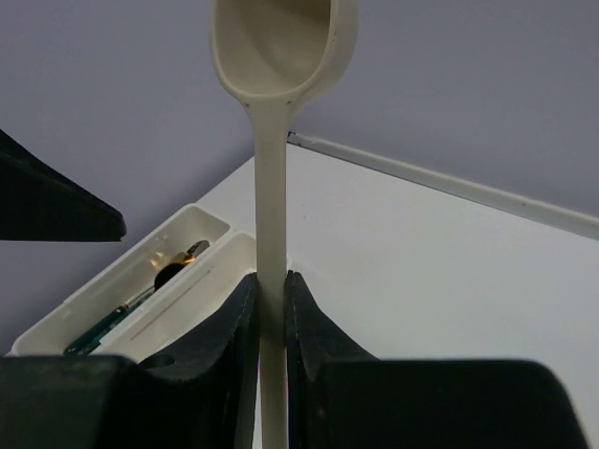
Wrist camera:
Q1. Please report the distance between the lens and the spoon at [269, 176]. Measure in millimeters. Digits only.
A1. 127

Q2. How much distance separates the camera from the surface at [525, 131]? Measure in millimeters. Digits only.
A2. 497

Q3. the surface at [25, 28] further from lens than the surface at [517, 164]
A3. Nope.

Q4. closer one? the surface at [236, 332] / the surface at [21, 32]
A4. surface at [236, 332]

Q5. Report the depth value at the surface at [508, 238]. Measure in millimeters. Digits only.
A5. 498

